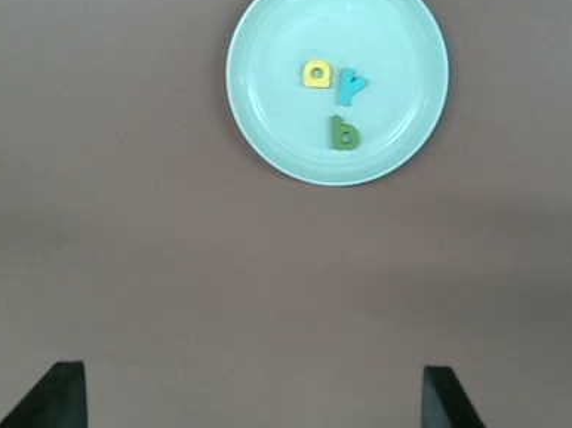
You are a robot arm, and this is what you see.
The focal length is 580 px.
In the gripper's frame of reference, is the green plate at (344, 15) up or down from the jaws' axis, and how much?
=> Up by 158 mm.
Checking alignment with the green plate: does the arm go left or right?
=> Right.
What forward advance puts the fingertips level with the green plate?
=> 378 mm.
